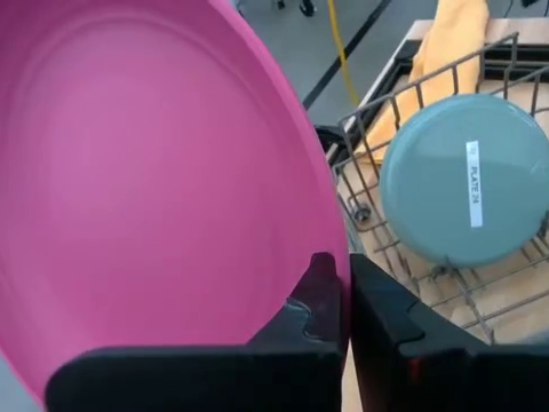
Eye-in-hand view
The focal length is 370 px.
distance from camera to the point at [315, 76]	241 centimetres
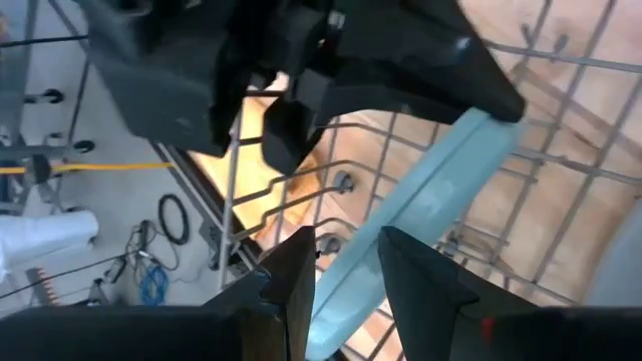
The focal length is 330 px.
distance from camera to the point at [164, 216]	211 centimetres
